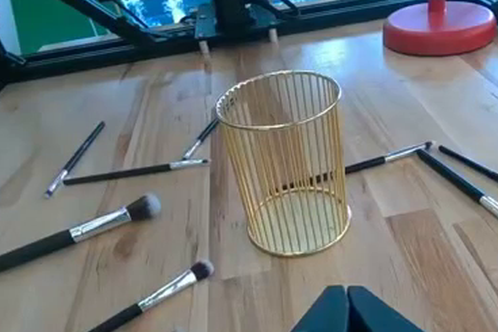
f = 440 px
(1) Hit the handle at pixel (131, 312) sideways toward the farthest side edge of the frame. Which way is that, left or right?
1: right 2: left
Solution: 1
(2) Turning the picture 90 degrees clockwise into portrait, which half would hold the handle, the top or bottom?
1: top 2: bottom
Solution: 1
